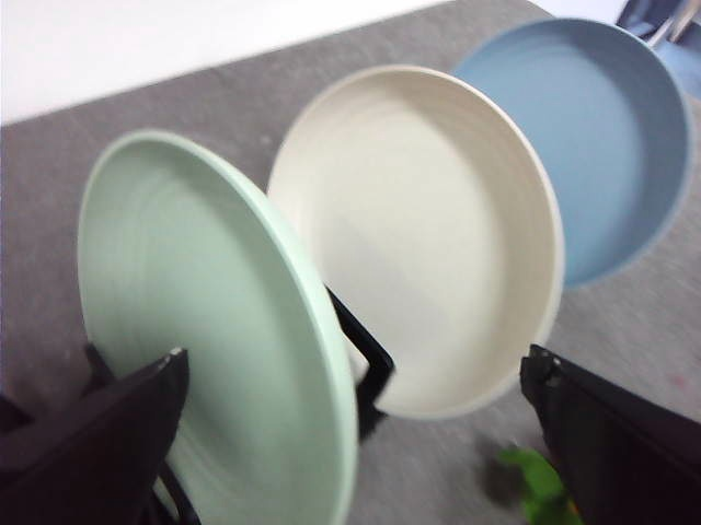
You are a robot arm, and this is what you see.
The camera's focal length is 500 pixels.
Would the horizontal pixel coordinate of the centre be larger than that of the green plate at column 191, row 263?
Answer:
yes
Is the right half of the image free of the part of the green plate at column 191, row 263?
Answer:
yes
